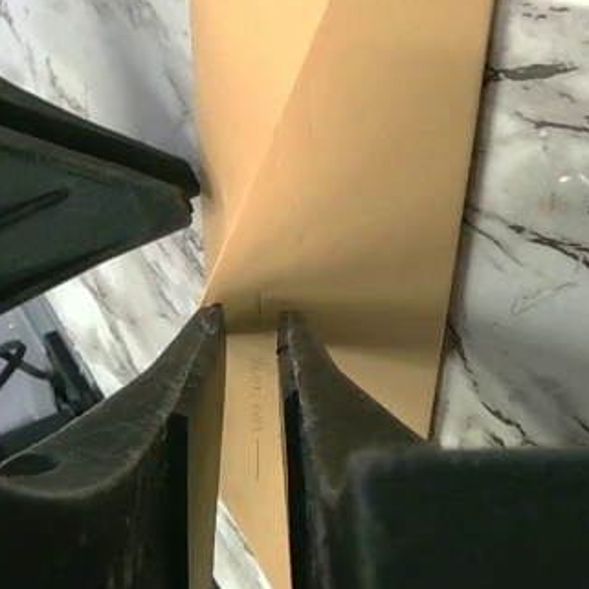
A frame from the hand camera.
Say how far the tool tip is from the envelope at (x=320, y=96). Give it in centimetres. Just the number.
5.0
